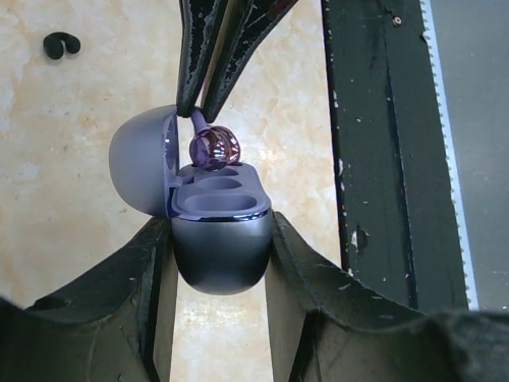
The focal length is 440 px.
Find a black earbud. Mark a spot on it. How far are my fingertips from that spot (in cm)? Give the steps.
Where the fingertips would meet: pixel (219, 222), depth ≈ 14.9 cm
Black earbud: pixel (52, 43), depth ≈ 33.0 cm
Forward = object depth - fingertip depth = 33.0 - 14.9 = 18.1 cm
Right of the fingertips ≈ -12.6 cm
Down from the fingertips ≈ -11.1 cm
Straight-line distance = √(forward² + right² + down²) = √(18.1² + (-12.6)² + (-11.1)²) = 24.7 cm
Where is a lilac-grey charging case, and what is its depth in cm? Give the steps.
Location: (214, 203)
Opposite edges: (136, 116), (261, 278)
Apparent size = √((261 - 136)² + (278 - 116)²) = 205 px
True size ≈ 5.5 cm
Depth = focal length · true size / apparent size = 440 · 5.5 / 205 = 11.8 cm
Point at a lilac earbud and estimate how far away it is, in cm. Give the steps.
Location: (214, 147)
Opposite edges: (192, 140), (236, 140)
Apparent size = 236 - 192 = 44 px
True size ≈ 1.5 cm
Depth = focal length · true size / apparent size = 440 · 1.5 / 44 = 15.0 cm
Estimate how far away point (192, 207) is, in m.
0.12
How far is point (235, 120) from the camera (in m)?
0.37
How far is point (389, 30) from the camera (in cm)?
44.2
